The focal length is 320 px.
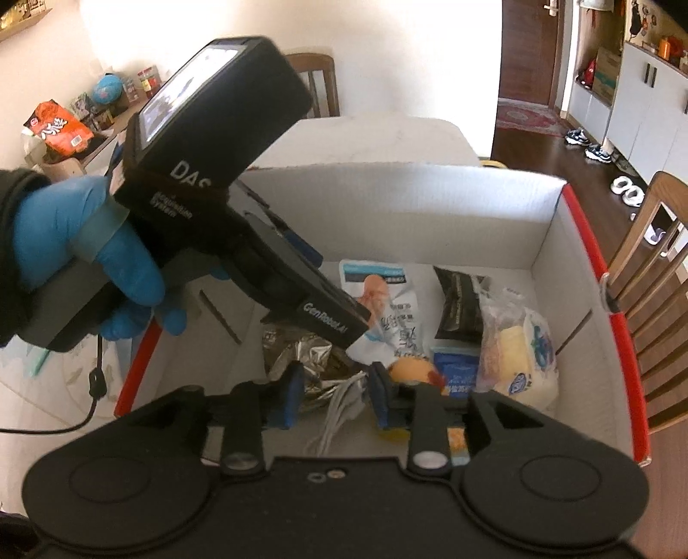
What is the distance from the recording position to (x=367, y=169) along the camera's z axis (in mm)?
231

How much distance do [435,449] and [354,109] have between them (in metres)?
1.279

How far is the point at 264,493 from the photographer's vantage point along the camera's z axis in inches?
1.86

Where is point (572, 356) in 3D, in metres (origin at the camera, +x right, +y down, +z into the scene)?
(0.168, 0.045, 0.178)

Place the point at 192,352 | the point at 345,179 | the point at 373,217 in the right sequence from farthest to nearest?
1. the point at 373,217
2. the point at 345,179
3. the point at 192,352

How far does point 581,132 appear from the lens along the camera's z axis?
166.8 centimetres

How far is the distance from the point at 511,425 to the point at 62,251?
167 mm

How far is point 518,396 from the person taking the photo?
6.55 inches

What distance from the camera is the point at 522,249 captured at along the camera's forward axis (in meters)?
0.259

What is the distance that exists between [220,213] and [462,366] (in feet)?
0.643

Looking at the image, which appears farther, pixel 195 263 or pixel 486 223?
pixel 486 223

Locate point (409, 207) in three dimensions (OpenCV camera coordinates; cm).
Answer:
(5.9, -7.1, 25.1)

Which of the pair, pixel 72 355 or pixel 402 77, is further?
pixel 402 77

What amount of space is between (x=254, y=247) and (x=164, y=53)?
4.586ft

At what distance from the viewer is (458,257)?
28.4cm

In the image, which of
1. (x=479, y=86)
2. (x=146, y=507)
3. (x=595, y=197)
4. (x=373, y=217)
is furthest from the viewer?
(x=595, y=197)

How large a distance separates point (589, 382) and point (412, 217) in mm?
189

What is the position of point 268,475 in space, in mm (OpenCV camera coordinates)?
(-13, 34, 52)

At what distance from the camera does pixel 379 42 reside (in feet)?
2.822

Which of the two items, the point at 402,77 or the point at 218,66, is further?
the point at 402,77

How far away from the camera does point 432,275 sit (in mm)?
291

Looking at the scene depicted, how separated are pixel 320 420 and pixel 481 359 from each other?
124 mm

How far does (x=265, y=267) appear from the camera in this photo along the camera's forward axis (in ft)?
0.395
